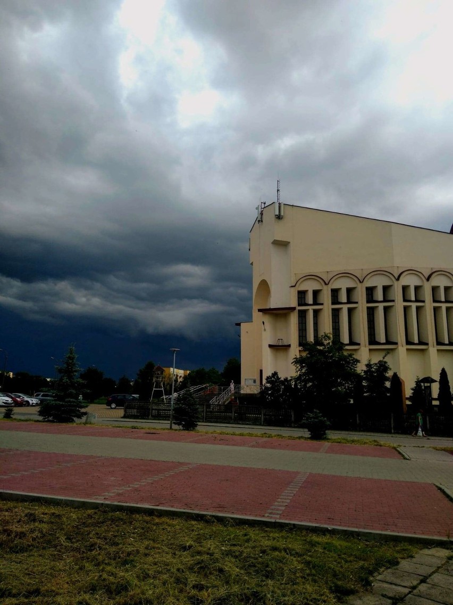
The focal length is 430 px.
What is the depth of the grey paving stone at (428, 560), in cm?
458.6
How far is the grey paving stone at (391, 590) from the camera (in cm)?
381.6
